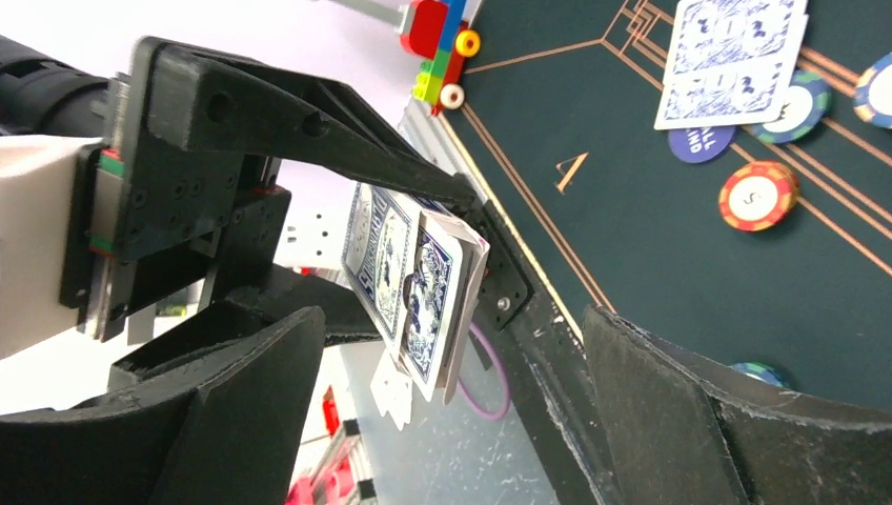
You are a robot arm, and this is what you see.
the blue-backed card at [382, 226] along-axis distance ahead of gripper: 6.0 centimeters
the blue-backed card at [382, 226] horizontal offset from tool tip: 2.8 centimeters to the left
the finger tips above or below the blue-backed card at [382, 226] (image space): below
